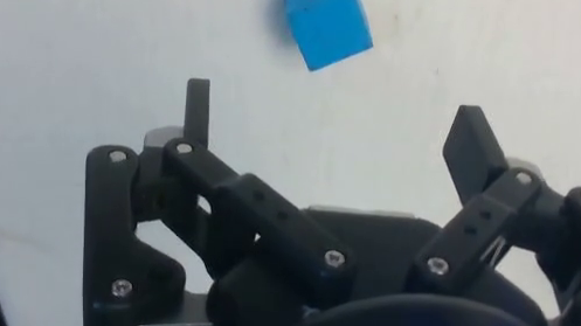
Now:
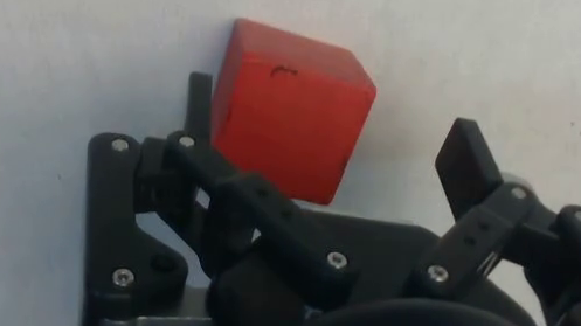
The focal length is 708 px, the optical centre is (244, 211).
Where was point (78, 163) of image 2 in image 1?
out of view
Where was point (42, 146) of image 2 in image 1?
out of view
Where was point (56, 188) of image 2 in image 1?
out of view
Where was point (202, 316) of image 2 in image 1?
moved
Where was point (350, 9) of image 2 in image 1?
out of view
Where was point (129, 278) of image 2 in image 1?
moved
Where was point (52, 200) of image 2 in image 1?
out of view
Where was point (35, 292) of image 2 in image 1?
out of view
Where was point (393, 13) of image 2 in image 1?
out of view
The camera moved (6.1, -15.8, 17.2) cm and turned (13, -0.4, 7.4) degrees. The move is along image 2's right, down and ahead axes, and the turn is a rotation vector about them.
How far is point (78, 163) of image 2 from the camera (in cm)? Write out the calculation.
Match in image 1: out of view, so can't triangulate
Estimated depth ≈ 30.8 cm
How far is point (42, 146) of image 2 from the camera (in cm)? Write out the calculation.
Match in image 1: out of view, so can't triangulate
Estimated depth ≈ 30.4 cm
